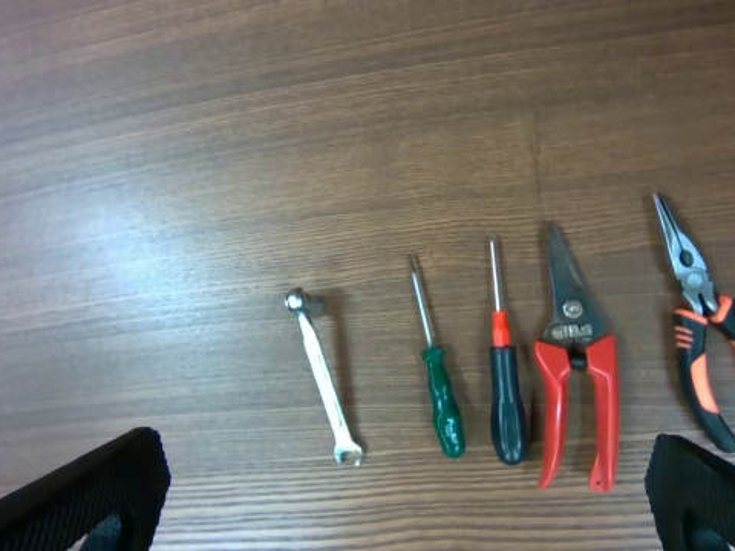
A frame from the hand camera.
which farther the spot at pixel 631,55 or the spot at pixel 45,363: the spot at pixel 45,363
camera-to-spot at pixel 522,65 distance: 33 cm
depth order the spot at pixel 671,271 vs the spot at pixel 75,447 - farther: the spot at pixel 75,447
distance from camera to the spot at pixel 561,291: 32 cm
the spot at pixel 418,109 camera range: 35 cm
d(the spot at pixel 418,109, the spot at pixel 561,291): 16 cm
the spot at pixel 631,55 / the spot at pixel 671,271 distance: 15 cm
